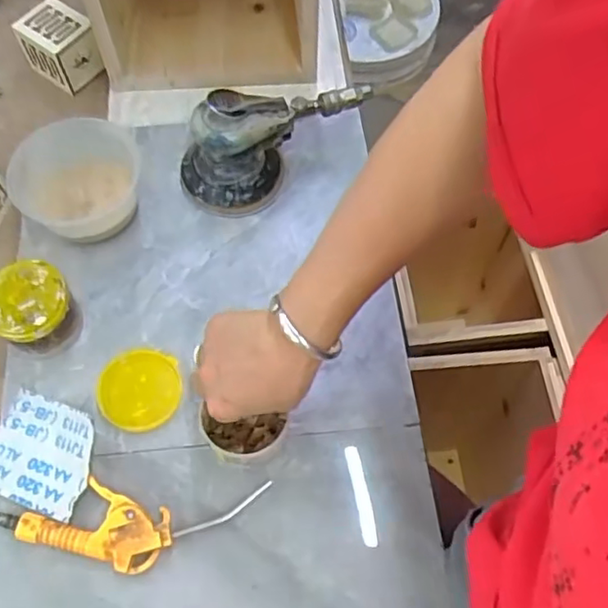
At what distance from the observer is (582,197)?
0.27 metres

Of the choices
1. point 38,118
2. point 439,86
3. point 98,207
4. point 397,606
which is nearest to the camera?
point 439,86

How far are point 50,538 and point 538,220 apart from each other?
18.25 inches

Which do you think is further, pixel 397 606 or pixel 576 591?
pixel 397 606

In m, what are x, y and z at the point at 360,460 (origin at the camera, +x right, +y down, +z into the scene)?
(0.052, 0.144, 0.572)

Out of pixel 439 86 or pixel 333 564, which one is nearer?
pixel 439 86

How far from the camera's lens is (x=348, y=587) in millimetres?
520

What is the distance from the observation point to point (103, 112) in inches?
31.18

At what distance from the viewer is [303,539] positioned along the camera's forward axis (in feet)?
1.76

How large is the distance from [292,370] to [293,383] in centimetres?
1.1

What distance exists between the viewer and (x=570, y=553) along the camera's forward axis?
0.18 m

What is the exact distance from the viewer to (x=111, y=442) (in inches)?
22.46

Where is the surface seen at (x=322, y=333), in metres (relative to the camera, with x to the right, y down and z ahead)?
(0.012, 0.020, 0.423)

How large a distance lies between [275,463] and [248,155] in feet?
1.04

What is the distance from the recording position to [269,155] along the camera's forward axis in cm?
69.0

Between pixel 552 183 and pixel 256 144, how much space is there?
1.353ft

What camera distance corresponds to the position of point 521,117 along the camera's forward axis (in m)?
0.29

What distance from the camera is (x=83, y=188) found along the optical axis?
0.66 metres

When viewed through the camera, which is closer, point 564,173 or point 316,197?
point 564,173

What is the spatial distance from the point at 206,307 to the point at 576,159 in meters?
0.44

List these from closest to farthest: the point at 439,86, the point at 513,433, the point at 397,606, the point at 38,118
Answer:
1. the point at 439,86
2. the point at 397,606
3. the point at 38,118
4. the point at 513,433

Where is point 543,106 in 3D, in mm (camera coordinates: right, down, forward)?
(103, -84, 273)

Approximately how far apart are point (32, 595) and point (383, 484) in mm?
317
